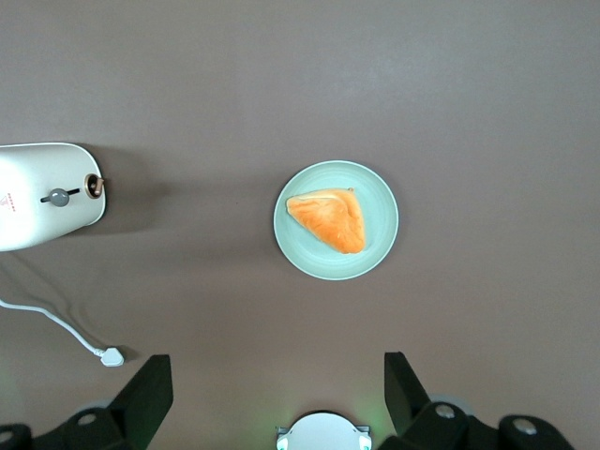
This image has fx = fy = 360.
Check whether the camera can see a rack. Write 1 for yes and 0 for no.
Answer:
0
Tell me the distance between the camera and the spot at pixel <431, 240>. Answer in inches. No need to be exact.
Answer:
24 in
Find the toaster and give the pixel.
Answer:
<41, 193>
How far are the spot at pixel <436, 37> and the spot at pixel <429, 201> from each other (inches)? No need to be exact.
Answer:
10 in
